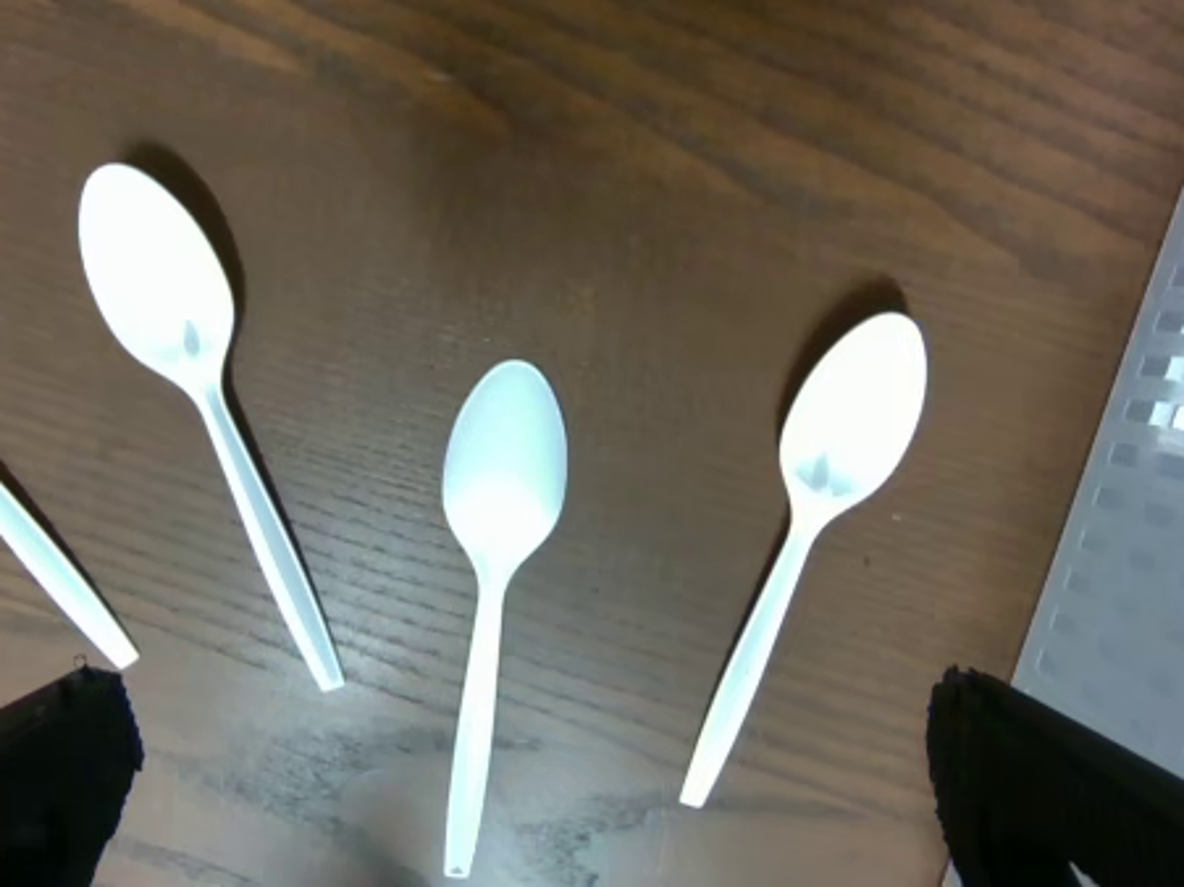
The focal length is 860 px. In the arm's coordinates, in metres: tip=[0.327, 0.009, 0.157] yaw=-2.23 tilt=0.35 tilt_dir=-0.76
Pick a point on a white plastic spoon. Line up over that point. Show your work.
White plastic spoon: at (505, 457)
Spot straight below the gripper: (495, 472)
Gap right in the picture ≈ 0.003 m
Gap up in the picture ≈ 0.003 m
Picture right, in the arm's axes = (cos(yaw), sin(yaw)) = (cos(-2.23), sin(-2.23)) = (-0.612, -0.790)
Picture up, in the arm's axes = (-sin(yaw), cos(yaw)) = (0.790, -0.612)
Move = gap right × picture right + gap up × picture up = 0.003 × (-0.612, -0.790) + 0.003 × (0.790, -0.612) = (0.001, -0.004) m
Goal = tip + move = (0.327, 0.009) + (0.001, -0.004) = (0.328, 0.005) m
Length of the move = √(0.001² + (-0.004)²) = 0.004 m
Lined up to begin with (within 0.02 m)? 0.004 < 0.02, so yes
